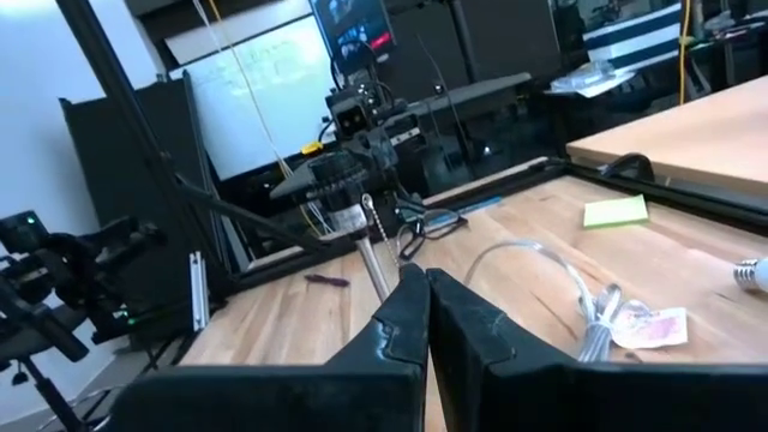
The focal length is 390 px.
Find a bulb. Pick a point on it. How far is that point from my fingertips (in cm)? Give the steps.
Where the fingertips would meet: pixel (429, 284), depth ≈ 10.9 cm
Bulb: pixel (750, 271), depth ≈ 31.8 cm
Forward = object depth − fingertip depth = 31.8 − 10.9 = 20.9 cm
Right of the fingertips ≈ 28.6 cm
Down from the fingertips ≈ 2.6 cm
Distance = √(forward² + right² + down²) = √(20.9² + 28.6² + 2.6²) = 35.5 cm
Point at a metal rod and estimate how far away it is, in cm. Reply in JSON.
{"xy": [364, 244], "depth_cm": 32.1}
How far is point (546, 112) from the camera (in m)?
2.433
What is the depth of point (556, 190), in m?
0.711
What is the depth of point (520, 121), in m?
2.575
